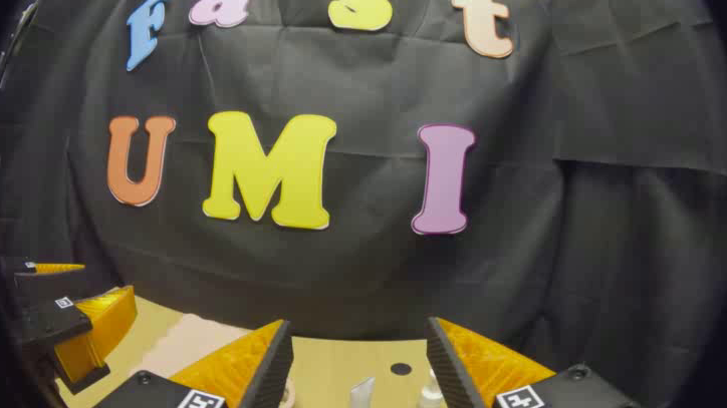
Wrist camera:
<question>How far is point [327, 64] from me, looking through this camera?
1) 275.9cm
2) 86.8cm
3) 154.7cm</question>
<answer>2) 86.8cm</answer>
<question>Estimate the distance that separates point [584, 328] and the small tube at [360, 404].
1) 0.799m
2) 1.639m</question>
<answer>1) 0.799m</answer>
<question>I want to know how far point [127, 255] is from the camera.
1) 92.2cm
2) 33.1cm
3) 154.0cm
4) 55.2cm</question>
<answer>1) 92.2cm</answer>
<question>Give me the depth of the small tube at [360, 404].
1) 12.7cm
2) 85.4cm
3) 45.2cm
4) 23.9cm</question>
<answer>3) 45.2cm</answer>
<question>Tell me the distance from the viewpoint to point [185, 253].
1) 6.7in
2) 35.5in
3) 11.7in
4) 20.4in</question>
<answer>2) 35.5in</answer>
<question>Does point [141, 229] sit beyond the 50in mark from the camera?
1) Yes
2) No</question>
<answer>2) No</answer>
